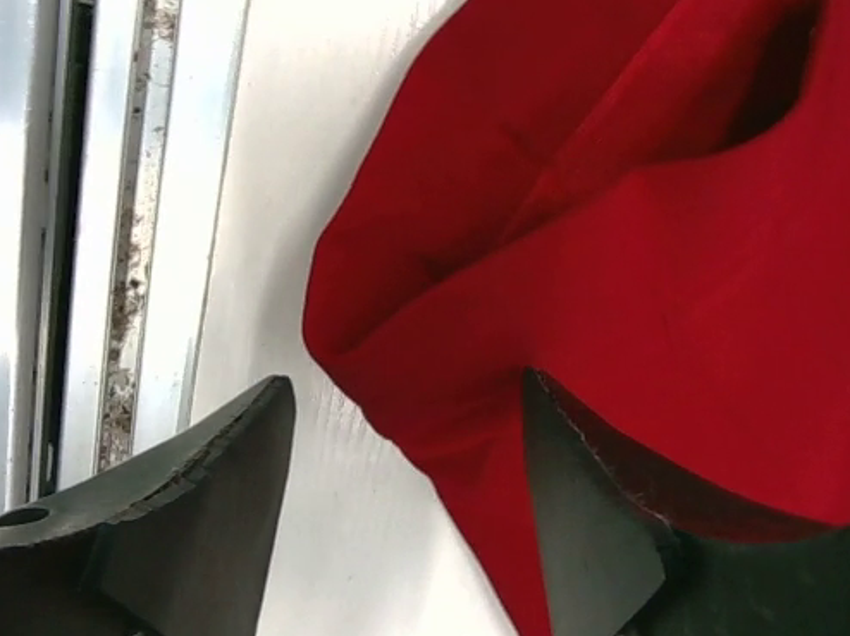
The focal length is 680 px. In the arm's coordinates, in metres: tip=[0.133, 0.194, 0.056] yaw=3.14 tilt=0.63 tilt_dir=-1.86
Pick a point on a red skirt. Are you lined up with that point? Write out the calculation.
Red skirt: at (685, 193)
Spot straight below the gripper: (393, 360)
Offset right in the image ≈ 0.070 m
Offset up in the image ≈ 0.039 m
Image right, in the arm's axes = (cos(yaw), sin(yaw)) = (cos(3.14), sin(3.14)) = (-1.000, 0.002)
Image up, in the arm's axes = (-sin(yaw), cos(yaw)) = (-0.002, -1.000)
Move = offset right × image right + offset up × image up = 0.070 × (-1.000, 0.002) + 0.039 × (-0.002, -1.000) = (-0.070, -0.039) m
New position = tip + move = (0.133, 0.194) + (-0.070, -0.039) = (0.063, 0.155) m
Length of the move = √((-0.070)² + (-0.039)²) = 0.080 m
Lined up (within 0.02 m)? 0.080 ≥ 0.02, so no
